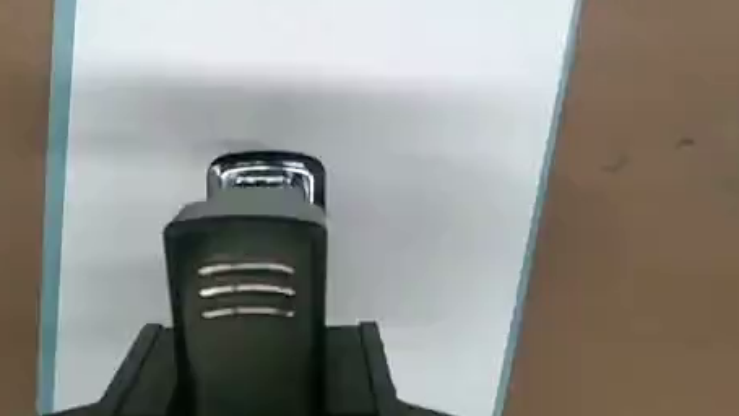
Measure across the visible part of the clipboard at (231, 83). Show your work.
True size ~ 22.1 cm
Edge pixels: (53, 73), (560, 102)
Size in pixels = sqrt((560 - 53)**2 + (102 - 73)**2) = 508 px
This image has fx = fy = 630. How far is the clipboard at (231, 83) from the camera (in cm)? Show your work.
Depth = focal length * true size / size in pixels = 630 * 22.1 / 508 = 27.4 cm
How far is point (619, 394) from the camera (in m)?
0.315
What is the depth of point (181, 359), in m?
0.120
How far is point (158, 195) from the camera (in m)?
0.274
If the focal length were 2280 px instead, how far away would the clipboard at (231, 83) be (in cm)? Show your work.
Depth = focal length * true size / size in pixels = 2280 * 22.1 / 508 = 99.2 cm
